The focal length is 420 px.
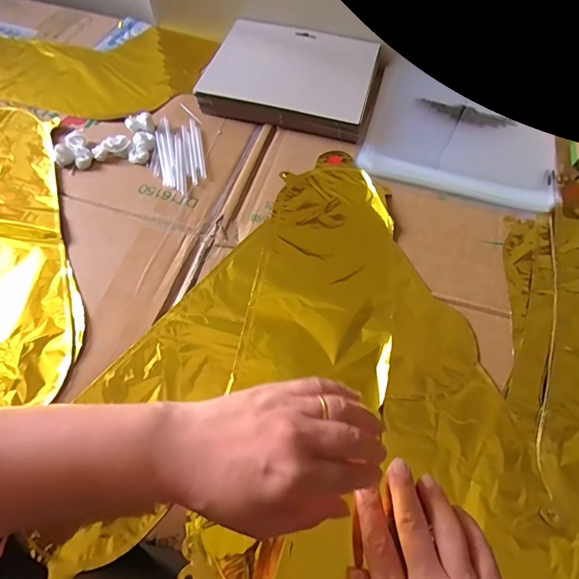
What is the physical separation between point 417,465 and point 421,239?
0.21 meters

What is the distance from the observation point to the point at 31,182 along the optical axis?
42.1 centimetres

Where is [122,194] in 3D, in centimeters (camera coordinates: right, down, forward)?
(-17.3, -9.9, 43.0)

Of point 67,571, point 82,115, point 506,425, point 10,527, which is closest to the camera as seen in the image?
point 10,527

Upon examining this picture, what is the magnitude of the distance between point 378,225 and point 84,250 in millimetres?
286

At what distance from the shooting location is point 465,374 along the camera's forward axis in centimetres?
34.6

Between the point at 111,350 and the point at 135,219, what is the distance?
0.14 metres

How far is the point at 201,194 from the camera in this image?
1.436 feet

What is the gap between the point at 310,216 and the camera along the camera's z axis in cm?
42.3

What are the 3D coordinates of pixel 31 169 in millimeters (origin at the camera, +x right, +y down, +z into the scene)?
(-264, -124, 427)

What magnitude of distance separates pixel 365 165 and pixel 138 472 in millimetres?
366

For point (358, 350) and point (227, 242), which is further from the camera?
point (227, 242)

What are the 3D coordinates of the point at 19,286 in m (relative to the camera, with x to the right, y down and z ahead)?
(-0.242, -0.003, 0.372)

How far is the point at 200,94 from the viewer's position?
0.49 metres

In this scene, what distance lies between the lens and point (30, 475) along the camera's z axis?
214 millimetres

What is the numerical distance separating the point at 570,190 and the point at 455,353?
10.01 inches

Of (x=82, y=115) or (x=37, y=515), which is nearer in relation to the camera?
(x=37, y=515)

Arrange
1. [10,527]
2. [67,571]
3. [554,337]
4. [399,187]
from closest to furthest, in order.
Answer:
[10,527]
[67,571]
[554,337]
[399,187]

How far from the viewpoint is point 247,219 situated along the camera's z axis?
421mm

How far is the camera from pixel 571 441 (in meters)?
0.32

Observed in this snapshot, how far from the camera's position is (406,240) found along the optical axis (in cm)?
41.3

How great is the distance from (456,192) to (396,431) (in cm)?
27.3

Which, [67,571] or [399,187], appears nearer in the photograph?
[67,571]
